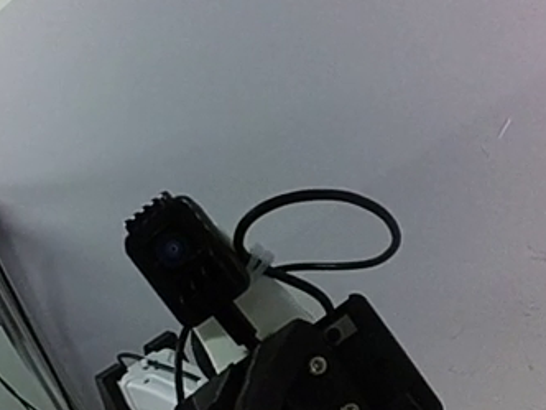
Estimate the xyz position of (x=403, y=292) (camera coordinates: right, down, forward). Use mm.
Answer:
(157, 104, 663)

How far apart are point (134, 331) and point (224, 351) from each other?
517 millimetres

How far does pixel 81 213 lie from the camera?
28.62 inches

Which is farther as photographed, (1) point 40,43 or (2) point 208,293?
(1) point 40,43

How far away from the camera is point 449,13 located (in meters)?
0.633

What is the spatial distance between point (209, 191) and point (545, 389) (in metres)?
0.495

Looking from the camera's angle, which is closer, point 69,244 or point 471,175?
point 471,175

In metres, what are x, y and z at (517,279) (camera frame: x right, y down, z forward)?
(0.296, 0.088, 0.640)

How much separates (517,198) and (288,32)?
33.9 cm

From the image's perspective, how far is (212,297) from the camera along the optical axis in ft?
0.779

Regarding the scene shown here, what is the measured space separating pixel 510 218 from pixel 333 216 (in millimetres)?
215

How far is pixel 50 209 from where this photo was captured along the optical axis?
0.736m

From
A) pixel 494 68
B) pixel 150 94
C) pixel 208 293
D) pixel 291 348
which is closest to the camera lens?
pixel 291 348

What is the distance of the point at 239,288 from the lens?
23.7 centimetres

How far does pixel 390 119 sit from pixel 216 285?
0.467 metres

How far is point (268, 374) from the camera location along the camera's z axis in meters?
0.179

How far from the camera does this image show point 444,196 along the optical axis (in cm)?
64.8

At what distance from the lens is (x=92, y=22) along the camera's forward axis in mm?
709

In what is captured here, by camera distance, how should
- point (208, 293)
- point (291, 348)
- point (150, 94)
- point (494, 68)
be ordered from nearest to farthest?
point (291, 348)
point (208, 293)
point (494, 68)
point (150, 94)

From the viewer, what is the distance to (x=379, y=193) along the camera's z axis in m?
0.660

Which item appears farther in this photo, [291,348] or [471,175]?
[471,175]

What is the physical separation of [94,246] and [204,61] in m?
0.281

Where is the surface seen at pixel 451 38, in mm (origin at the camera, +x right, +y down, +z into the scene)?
(212, -198, 635)
